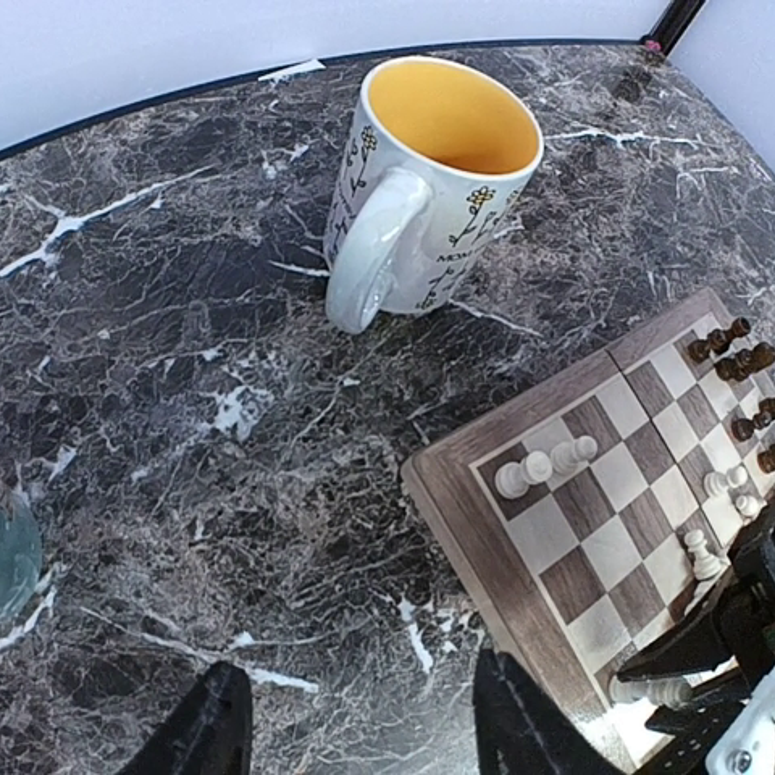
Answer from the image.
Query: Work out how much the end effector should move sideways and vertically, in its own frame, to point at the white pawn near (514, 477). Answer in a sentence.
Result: Aligning the claw with the white pawn near (514, 477) in the gripper frame takes 7.3 cm right and 5.3 cm down.
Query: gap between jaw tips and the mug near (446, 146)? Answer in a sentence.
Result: The separation between the fingertips and the mug near (446, 146) measures 26.2 cm.
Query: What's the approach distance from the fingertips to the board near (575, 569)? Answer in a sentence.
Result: Moving straight along its axis, the tool tip reaches the level of the board near (575, 569) after 13.1 cm.
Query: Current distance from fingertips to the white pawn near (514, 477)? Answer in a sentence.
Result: The distance from the fingertips to the white pawn near (514, 477) is 17.6 cm.
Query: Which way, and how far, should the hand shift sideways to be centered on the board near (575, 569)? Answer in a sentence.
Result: The lateral move that lines the hand up with the board near (575, 569) is 10.8 cm right.
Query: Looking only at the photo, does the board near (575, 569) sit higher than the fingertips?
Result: Yes.
